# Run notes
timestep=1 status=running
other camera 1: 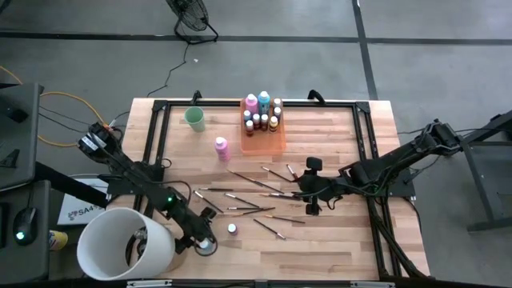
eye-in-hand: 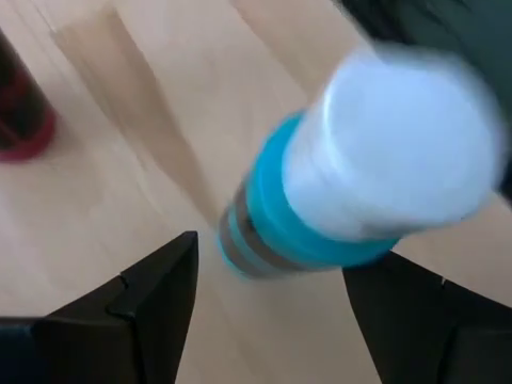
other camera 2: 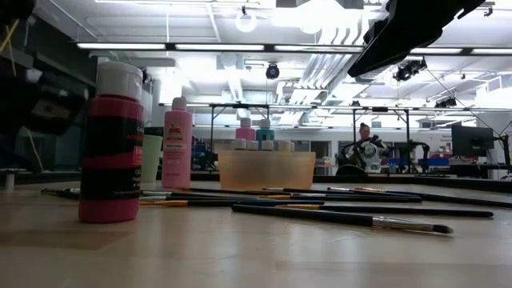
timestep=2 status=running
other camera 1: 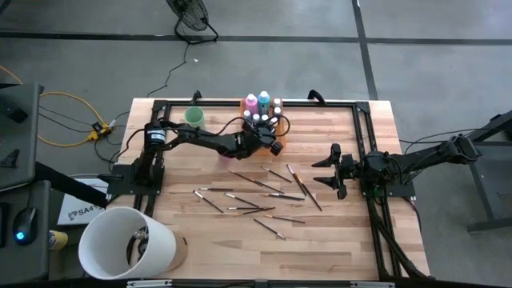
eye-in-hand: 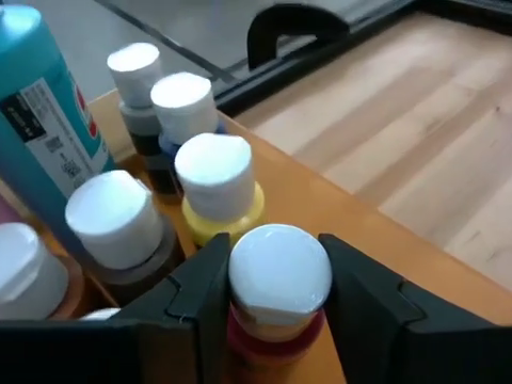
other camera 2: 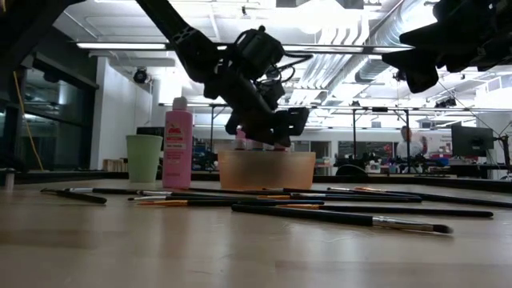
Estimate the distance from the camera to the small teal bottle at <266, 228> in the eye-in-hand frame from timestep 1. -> approx. 2.8 inches
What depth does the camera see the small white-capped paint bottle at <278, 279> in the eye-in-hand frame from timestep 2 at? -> approx. 3.3 inches
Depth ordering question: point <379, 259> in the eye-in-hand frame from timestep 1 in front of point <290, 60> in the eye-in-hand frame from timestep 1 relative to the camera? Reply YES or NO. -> YES
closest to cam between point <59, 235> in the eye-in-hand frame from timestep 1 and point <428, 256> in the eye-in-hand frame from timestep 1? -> point <59, 235> in the eye-in-hand frame from timestep 1
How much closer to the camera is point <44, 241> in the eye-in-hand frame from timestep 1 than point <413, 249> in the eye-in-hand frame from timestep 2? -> 3.1 inches
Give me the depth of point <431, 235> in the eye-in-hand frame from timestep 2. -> approx. 8.3 inches
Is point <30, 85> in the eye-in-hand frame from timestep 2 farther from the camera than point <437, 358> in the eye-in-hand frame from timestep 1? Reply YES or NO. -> YES
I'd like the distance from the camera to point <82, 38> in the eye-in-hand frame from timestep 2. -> approx. 92.7 inches
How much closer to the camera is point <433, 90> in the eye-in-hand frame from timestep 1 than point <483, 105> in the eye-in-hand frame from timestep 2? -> 9.1 inches
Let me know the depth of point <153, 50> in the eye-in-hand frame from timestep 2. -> approx. 6.8 inches
